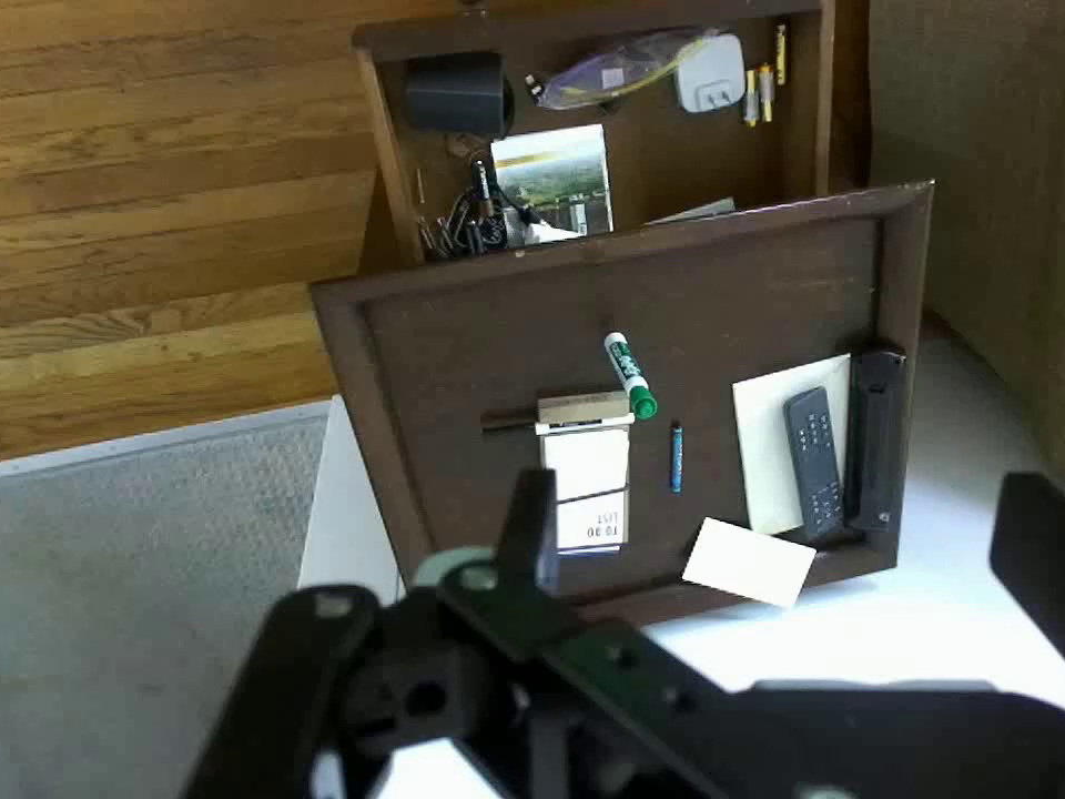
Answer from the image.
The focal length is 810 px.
Was the camera aimed too far left to have the white card near [749, 563] centred?
(A) no
(B) yes
B

Of right or left, which half of the picture lacks the cream booklet near [763, 456]?
(A) right
(B) left
B

To centre the cream booklet near [763, 456] in the frame, would a right or left pan of the camera help?
(A) right
(B) left
A

